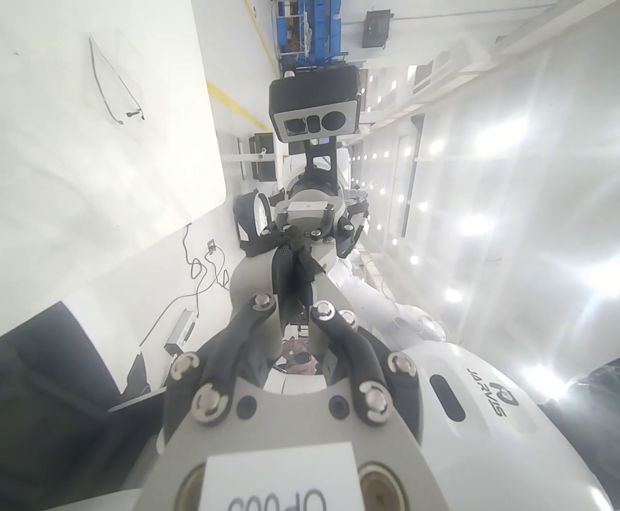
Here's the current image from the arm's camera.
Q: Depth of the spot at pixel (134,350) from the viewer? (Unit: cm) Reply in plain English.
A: 74.0 centimetres or so.
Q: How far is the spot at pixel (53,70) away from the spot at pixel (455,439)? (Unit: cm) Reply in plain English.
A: The distance is about 65.8 centimetres.
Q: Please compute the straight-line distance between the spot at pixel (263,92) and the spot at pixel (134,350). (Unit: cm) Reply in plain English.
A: Best guess: 422.3 centimetres.
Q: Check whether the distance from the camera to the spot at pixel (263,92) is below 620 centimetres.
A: Yes.
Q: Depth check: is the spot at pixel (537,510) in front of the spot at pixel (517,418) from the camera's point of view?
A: Yes.
